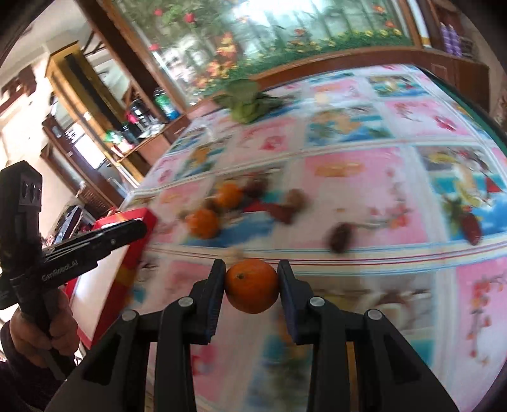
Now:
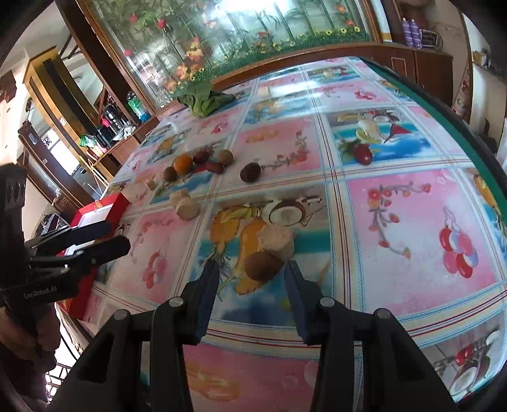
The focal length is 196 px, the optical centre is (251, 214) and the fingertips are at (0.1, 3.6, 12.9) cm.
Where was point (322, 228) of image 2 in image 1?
[428, 338]
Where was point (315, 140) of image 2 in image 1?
[414, 190]
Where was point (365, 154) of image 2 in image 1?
[473, 224]
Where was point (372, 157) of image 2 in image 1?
[480, 230]
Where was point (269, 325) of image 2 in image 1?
out of view
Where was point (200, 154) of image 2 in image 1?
[251, 185]
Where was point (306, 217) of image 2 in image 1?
[413, 321]
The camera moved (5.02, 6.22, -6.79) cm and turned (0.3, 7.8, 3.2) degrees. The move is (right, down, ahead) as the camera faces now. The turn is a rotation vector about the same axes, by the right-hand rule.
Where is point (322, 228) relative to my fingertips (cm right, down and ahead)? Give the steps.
Same point in image 1: (428, 338)
Lens distortion: too large to triangulate
Depth ≈ 14.7 cm
Right of the camera ≈ 5.6 cm
Down from the camera ≈ 1.1 cm
Offset = (right, down, depth) − fingertips = (5.6, 1.1, 14.7) − (0.1, 3.6, 12.9) = (5.5, -2.5, 1.8) cm
Would closing now pinch that exact spot? no
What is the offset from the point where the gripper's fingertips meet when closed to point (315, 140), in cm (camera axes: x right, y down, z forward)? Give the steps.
Same point in image 1: (414, 190)
Lens distortion: too large to triangulate
Depth ≈ 22.0 cm
Right of the camera ≈ 7.9 cm
Down from the camera ≈ -9.1 cm
Offset = (right, down, depth) − fingertips = (7.9, -9.1, 22.0) − (0.1, 3.6, 12.9) = (7.8, -12.7, 9.1) cm
Would closing now pinch that exact spot? no
